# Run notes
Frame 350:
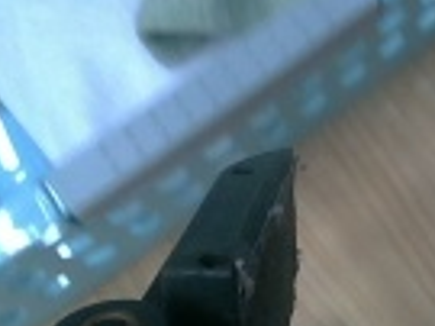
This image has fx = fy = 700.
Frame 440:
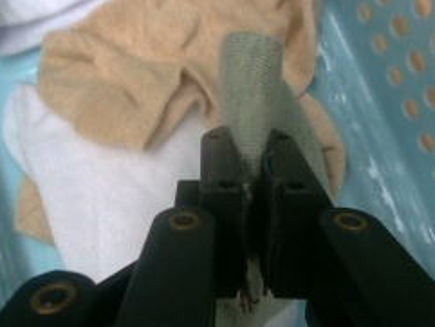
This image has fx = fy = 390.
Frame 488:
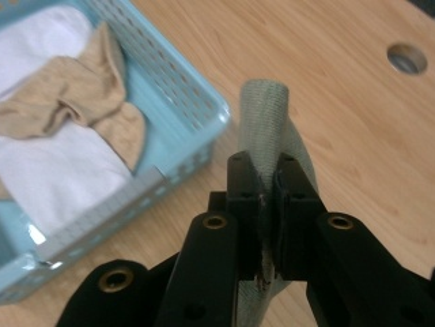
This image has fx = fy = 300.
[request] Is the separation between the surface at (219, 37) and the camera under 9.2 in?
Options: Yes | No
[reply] No
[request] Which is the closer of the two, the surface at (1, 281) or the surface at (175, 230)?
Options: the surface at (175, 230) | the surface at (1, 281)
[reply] the surface at (1, 281)
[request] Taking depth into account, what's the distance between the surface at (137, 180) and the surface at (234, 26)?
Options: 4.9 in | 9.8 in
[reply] 9.8 in
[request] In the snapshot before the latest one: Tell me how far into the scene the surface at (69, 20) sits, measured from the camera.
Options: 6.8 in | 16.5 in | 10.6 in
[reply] 6.8 in
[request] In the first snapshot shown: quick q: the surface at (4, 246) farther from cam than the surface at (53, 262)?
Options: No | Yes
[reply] No
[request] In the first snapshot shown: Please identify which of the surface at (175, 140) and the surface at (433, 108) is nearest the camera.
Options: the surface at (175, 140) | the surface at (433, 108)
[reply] the surface at (175, 140)
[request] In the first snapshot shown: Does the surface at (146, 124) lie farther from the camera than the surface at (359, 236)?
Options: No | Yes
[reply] No
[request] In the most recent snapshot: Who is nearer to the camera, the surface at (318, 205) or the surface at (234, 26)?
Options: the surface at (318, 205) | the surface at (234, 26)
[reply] the surface at (318, 205)
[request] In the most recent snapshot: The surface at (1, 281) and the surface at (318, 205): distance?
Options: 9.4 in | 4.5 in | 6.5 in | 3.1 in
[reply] 6.5 in
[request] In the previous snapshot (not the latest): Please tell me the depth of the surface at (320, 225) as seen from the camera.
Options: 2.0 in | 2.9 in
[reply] 2.9 in
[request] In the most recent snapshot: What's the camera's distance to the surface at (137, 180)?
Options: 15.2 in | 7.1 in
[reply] 7.1 in
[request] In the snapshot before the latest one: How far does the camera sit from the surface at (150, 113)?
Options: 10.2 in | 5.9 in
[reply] 5.9 in
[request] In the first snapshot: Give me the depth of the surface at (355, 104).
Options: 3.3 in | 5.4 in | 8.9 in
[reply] 8.9 in
